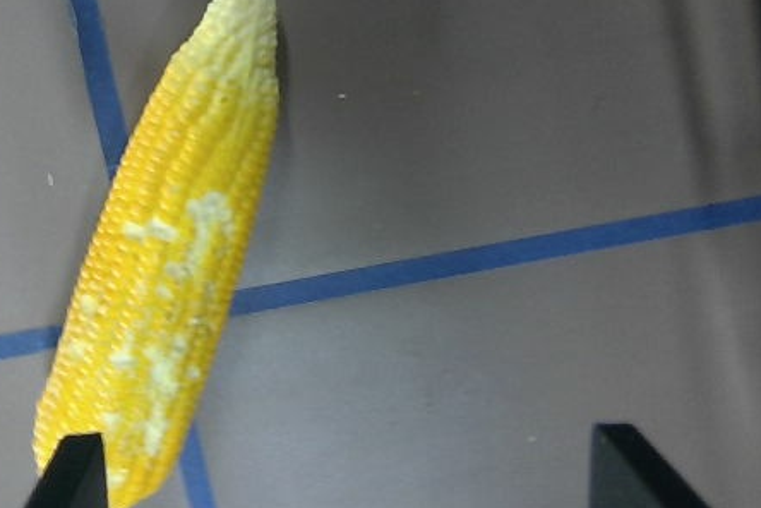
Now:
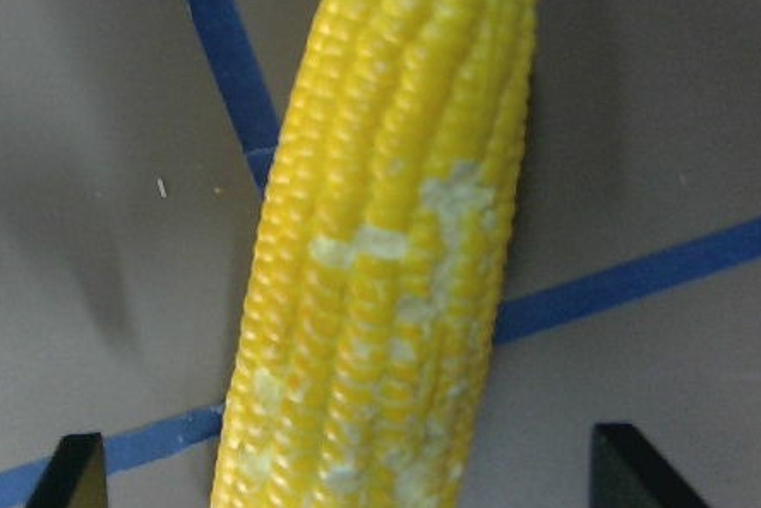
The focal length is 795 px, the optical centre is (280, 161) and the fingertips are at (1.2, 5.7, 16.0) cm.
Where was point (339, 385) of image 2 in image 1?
[126, 307]
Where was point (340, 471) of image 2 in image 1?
[120, 356]
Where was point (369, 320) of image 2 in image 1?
[148, 272]
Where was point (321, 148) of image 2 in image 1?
[138, 173]
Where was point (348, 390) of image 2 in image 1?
[131, 310]
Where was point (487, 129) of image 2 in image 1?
[230, 178]
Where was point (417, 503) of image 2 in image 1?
[166, 385]
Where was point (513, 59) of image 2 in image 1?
[251, 142]
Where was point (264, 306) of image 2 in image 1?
[94, 258]
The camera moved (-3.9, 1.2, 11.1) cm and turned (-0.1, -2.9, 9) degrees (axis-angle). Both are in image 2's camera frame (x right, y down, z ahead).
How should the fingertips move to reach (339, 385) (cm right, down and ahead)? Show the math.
Match in image 1: (126, 307)
Lens distortion: small
With the camera's turn undone = (126, 307) rotated by (0.1, 2.9, -9) degrees = (192, 323)
Parallax in x = 192 − 339 = -147 px
Pixels from centre = 192 − 280 = -88 px
Depth = (focal length × move right − pixels from centre × move ahead) ÷ parallax = (795 × (-3.9) − (-88) × 11.1) ÷ (-147) = (-3100.5 − (-976.8)) ÷ (-147) = -2123.7 ÷ (-147) = 14.4 cm
Right of the camera = (x − centre x) × depth ÷ focal length = (339 − 280) × 14.4 ÷ 795 = 1.1 cm
Down from the camera = (y − centre y) × depth ÷ focal length = (385 − 161) × 14.4 ÷ 795 = 4.1 cm
Offset = (right, down, depth) − fingertips = (1.1, 4.1, 14.4) − (1.2, 5.7, 16.0) = (-0.1, -1.6, -1.6) cm
If I closed now, would that point be between the fingertips? no
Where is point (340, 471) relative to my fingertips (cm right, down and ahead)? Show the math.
Match in image 1: (120, 356)
Lens distortion: small
With the camera's turn undone = (120, 356) rotated by (0.1, 2.9, -9) degrees = (193, 372)
Parallax in x = 193 − 340 = -147 px
Pixels from centre = 193 − 280 = -87 px
Depth = (focal length × move right − pixels from centre × move ahead) ÷ parallax = (795 × (-3.9) − (-87) × 11.1) ÷ (-147) = (-3100.5 − (-965.7)) ÷ (-147) = -2134.8 ÷ (-147) = 14.5 cm
Right of the camera = (x − centre x) × depth ÷ focal length = (340 − 280) × 14.5 ÷ 795 = 1.1 cm
Down from the camera = (y − centre y) × depth ÷ focal length = (471 − 161) × 14.5 ÷ 795 = 5.7 cm
Offset = (right, down, depth) − fingertips = (1.1, 5.7, 14.5) − (1.2, 5.7, 16.0) = (-0.1, 0.0, -1.5) cm
If I closed now, would that point be between the fingertips? yes
